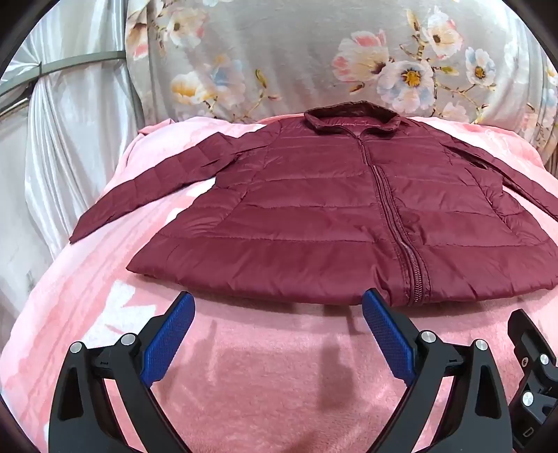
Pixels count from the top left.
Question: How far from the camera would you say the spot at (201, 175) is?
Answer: Looks like 38.0 centimetres.

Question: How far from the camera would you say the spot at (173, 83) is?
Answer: Looks like 53.2 centimetres.

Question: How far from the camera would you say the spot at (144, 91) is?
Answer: Looks like 47.6 centimetres.

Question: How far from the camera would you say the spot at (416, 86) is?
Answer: Looks like 45.5 centimetres.

